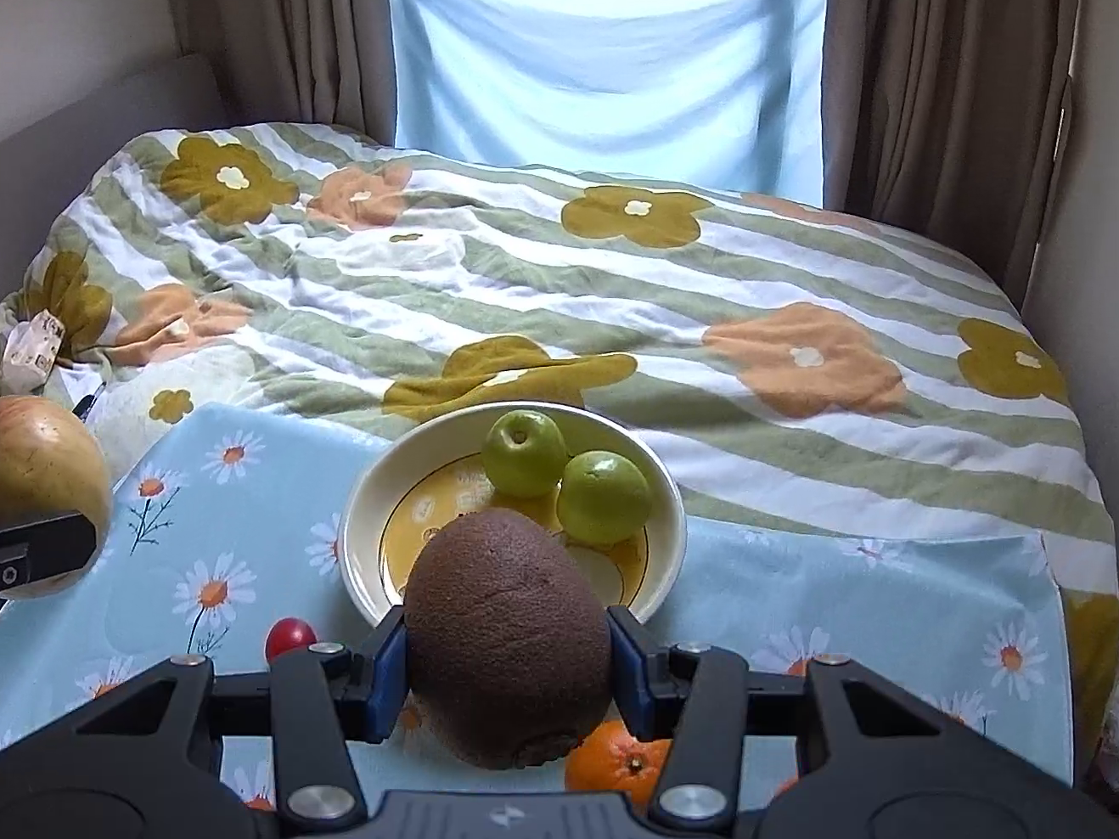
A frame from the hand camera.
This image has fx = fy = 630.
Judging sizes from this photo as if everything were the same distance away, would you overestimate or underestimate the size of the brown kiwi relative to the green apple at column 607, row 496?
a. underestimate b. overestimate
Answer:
b. overestimate
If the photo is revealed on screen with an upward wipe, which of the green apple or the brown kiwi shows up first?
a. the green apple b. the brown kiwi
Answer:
b. the brown kiwi
